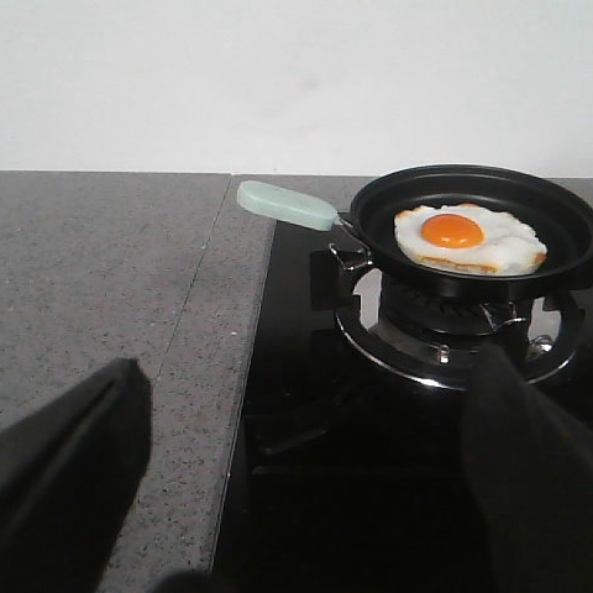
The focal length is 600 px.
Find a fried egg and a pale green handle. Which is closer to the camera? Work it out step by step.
Fried egg: at (468, 239), depth ≈ 41.1 cm
Pale green handle: at (287, 204), depth ≈ 37.3 cm
Depths: 37.3 < 41.1
Closer to the camera: pale green handle
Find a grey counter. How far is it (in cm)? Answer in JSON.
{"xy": [63, 298], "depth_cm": 48.9}
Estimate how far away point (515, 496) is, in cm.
9.6
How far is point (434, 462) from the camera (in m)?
0.35
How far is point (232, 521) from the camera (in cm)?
31.4
